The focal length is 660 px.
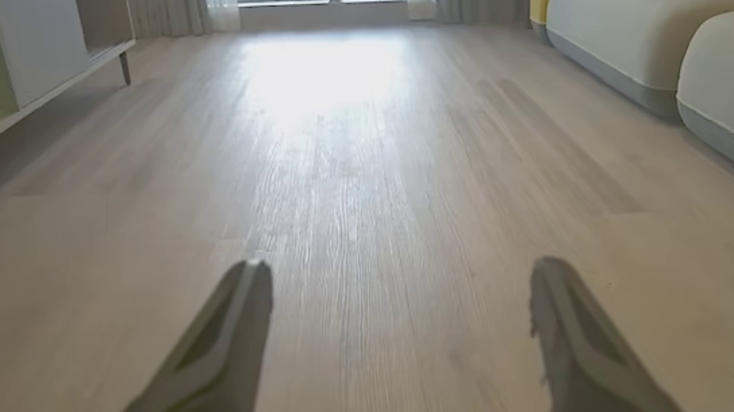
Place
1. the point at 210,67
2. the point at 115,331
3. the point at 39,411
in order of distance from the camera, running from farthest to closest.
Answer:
1. the point at 210,67
2. the point at 115,331
3. the point at 39,411

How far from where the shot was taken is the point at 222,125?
2082 millimetres

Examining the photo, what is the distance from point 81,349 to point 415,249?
591 mm

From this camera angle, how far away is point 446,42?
3.06 meters

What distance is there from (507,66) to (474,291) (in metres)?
1.68

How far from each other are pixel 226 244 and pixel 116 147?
2.518 feet

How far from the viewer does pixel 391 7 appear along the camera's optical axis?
12.065ft

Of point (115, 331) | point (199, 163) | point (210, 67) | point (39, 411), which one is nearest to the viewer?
point (39, 411)

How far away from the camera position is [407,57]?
2831 mm

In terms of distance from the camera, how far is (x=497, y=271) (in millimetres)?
1178

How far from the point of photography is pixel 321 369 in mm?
964

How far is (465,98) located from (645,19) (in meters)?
0.61

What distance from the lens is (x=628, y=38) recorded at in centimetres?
197.0

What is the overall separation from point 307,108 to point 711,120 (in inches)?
48.34

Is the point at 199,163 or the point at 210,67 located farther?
the point at 210,67

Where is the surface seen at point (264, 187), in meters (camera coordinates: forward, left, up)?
(1.607, 0.243, 0.044)

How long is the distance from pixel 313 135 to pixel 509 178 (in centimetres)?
63.4

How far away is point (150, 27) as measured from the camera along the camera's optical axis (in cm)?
350.8

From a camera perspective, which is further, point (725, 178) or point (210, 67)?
point (210, 67)

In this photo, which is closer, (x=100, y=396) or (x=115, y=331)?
(x=100, y=396)

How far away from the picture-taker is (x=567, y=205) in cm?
141.7

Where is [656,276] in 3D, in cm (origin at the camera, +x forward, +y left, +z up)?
(112.7, -50.6, -12.4)

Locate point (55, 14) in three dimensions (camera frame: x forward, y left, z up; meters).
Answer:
(1.886, 0.857, 0.531)
